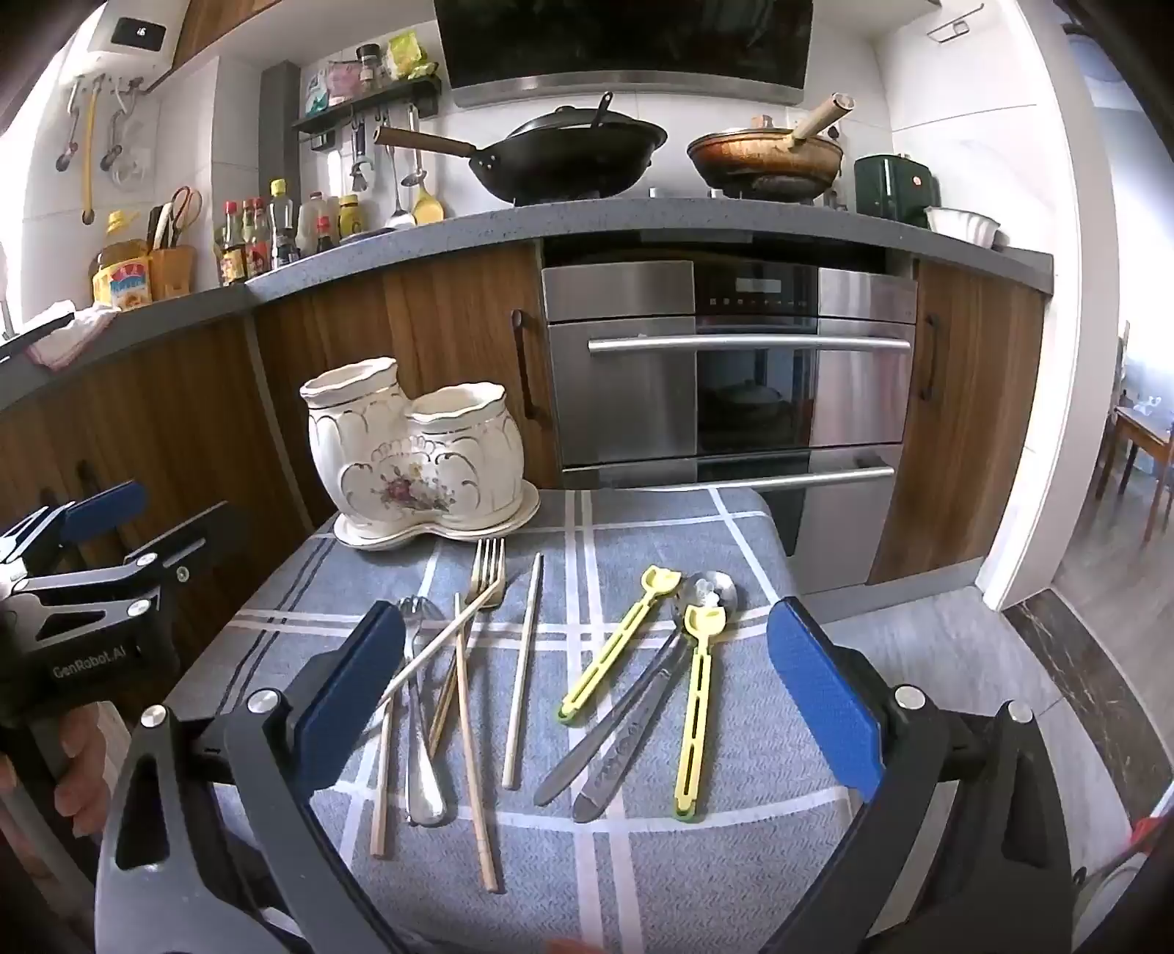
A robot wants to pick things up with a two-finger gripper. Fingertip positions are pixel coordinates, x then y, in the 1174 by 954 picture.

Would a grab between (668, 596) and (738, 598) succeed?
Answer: No

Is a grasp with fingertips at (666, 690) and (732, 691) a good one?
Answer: Yes

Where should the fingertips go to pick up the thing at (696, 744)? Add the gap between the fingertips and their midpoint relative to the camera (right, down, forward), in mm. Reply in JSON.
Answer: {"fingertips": [[669, 681], [728, 679]], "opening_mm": 33, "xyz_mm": [65, 110, 226]}

